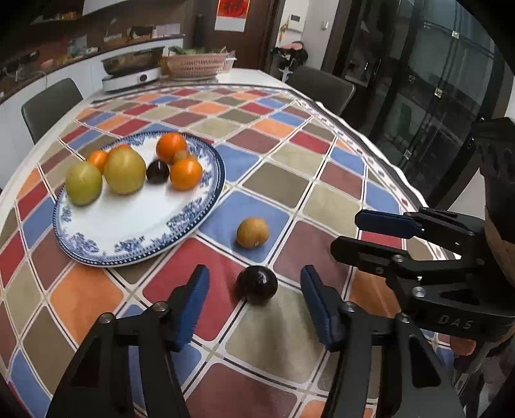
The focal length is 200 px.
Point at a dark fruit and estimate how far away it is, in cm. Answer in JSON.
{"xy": [256, 283], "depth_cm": 12.7}
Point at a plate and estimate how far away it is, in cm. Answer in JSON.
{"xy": [118, 230], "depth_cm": 15.4}
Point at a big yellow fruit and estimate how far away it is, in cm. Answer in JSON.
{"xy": [126, 167], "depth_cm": 15.9}
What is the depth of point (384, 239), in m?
0.205
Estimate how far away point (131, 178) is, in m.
0.166
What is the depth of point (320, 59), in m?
1.349
